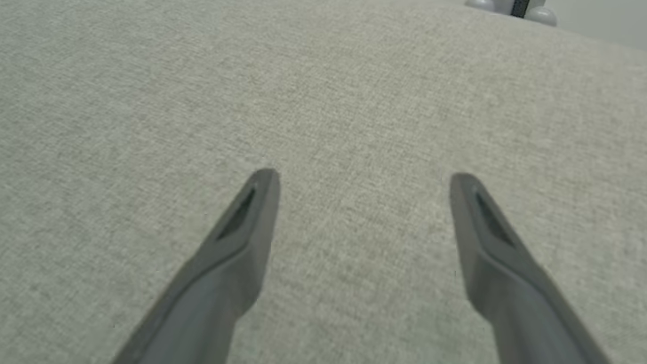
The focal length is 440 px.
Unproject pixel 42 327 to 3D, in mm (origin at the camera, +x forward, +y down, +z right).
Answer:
(123, 38, -74)

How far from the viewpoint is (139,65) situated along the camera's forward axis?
0.205 m

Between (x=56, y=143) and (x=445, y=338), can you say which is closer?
(x=445, y=338)

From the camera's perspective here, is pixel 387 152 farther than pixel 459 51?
No

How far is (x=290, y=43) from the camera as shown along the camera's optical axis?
0.715 ft

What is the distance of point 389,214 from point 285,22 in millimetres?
141

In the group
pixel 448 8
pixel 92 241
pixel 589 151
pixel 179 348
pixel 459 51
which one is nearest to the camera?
pixel 179 348

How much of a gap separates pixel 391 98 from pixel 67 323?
5.40 inches

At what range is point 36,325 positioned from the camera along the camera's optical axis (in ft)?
0.404

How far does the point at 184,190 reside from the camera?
0.500 feet

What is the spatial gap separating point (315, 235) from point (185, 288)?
2.54 inches

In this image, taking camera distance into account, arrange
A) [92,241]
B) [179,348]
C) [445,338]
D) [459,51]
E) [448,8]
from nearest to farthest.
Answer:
[179,348] < [445,338] < [92,241] < [459,51] < [448,8]

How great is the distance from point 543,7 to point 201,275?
562 mm

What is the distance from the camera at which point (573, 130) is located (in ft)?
0.556

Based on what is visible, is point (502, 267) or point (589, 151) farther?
point (589, 151)

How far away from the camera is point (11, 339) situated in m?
0.121

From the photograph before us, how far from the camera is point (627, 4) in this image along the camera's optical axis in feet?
1.471

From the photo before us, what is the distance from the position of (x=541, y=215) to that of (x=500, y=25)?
14.9cm

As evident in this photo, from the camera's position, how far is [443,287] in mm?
123

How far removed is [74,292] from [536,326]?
120 millimetres

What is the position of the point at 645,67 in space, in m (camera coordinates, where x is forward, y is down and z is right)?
(0.217, -0.063, 0.176)

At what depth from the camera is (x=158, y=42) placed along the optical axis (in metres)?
0.219

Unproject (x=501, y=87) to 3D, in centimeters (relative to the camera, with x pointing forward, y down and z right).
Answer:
(19.2, -4.4, 8.2)
